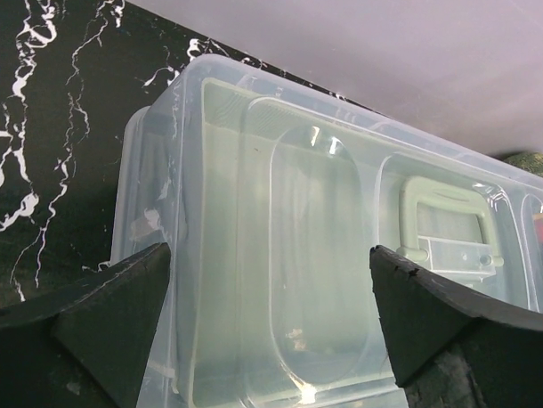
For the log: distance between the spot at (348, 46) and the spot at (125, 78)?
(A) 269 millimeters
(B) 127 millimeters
A
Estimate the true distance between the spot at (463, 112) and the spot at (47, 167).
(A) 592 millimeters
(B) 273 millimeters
A
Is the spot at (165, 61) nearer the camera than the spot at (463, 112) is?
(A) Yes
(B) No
A
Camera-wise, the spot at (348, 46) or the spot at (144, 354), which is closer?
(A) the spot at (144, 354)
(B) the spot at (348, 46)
A
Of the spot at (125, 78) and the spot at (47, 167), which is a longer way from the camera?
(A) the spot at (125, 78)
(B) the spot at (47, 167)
A
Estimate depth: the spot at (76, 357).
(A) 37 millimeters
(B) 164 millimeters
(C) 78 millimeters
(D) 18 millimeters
C
